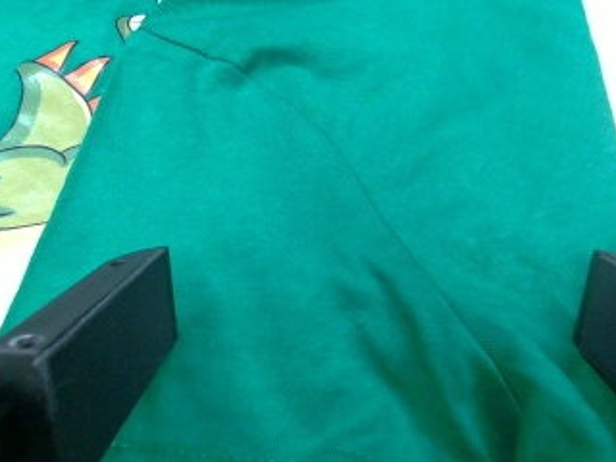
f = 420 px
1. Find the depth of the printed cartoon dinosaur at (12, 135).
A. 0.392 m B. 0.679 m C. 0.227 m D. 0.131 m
D.
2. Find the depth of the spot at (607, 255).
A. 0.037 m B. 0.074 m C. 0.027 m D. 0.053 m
B.
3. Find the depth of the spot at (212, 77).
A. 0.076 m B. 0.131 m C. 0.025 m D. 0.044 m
B.
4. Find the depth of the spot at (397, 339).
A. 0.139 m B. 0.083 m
B.
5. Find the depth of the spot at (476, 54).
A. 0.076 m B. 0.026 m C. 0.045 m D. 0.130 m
D.
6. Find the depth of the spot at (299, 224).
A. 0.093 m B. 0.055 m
A.
